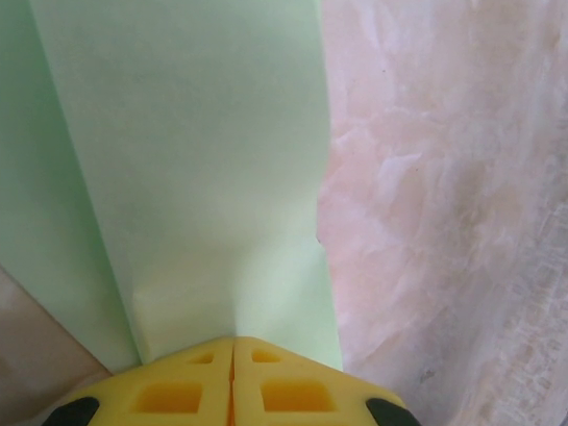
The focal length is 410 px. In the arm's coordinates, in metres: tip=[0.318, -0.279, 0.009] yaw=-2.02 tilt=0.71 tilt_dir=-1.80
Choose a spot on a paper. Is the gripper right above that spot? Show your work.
Paper: at (184, 56)
Where the gripper would land: (229, 353)
Gap right in the picture ~ -0.011 m
Gap up in the picture ~ 0.065 m
Picture right, in the arm's axes = (cos(yaw), sin(yaw)) = (cos(-2.02), sin(-2.02)) = (-0.434, -0.901)
Picture up, in the arm's axes = (-sin(yaw), cos(yaw)) = (0.901, -0.434)
Move = gap right * picture right + gap up * picture up = -0.011 * (-0.434, -0.901) + 0.065 * (0.901, -0.434) = (0.063, -0.018) m
Goal = tip + move = (0.318, -0.279) + (0.063, -0.018) = (0.381, -0.297) m
Length of the move = sqrt(0.063**2 + (-0.018)**2) = 0.066 m
Lined up (within 0.02 m)? 0.066 >= 0.02, so no
